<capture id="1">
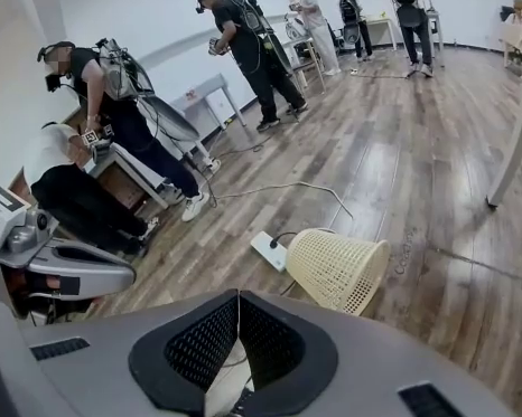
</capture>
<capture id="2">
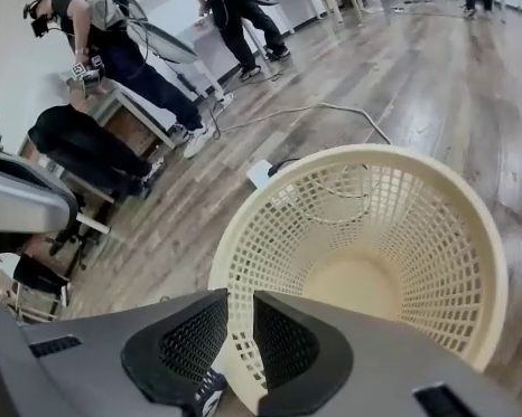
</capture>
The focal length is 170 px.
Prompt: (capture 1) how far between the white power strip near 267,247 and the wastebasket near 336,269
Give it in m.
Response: 0.41

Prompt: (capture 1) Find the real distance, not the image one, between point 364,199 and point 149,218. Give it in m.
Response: 1.84

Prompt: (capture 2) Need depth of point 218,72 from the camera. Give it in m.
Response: 1.81

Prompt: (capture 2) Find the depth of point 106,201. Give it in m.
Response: 1.58

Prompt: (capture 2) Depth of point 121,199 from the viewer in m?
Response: 1.51

